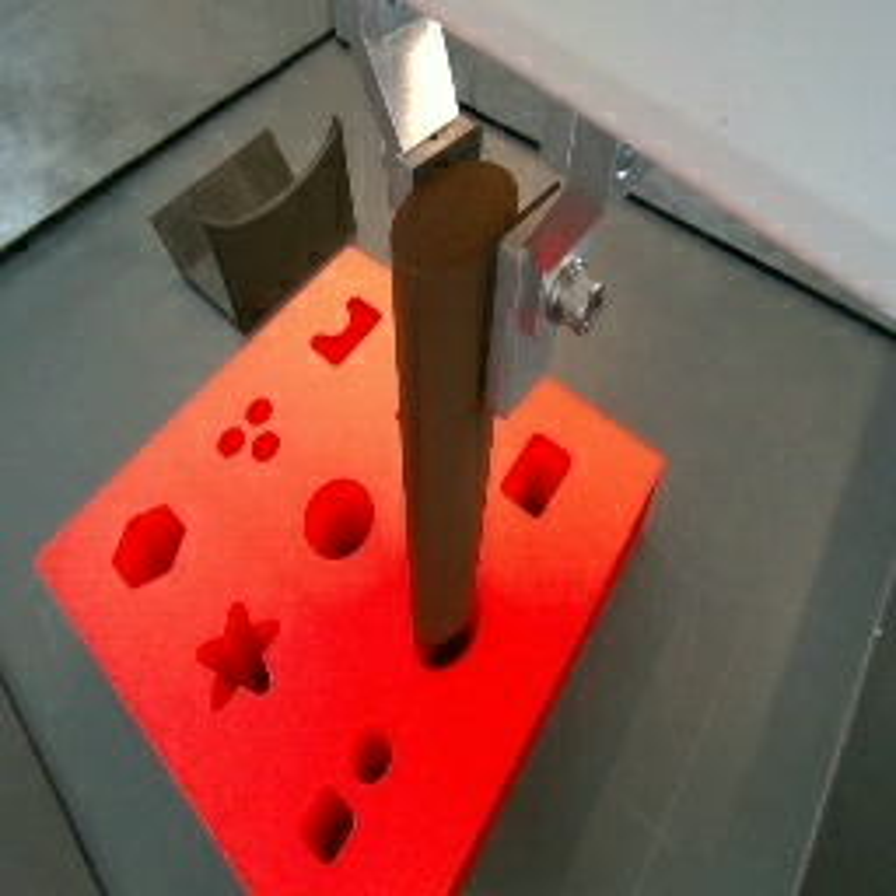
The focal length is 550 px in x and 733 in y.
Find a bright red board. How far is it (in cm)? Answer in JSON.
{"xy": [327, 761], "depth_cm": 22.3}
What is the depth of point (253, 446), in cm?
30.1
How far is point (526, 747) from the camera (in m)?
0.240
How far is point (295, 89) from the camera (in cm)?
58.4
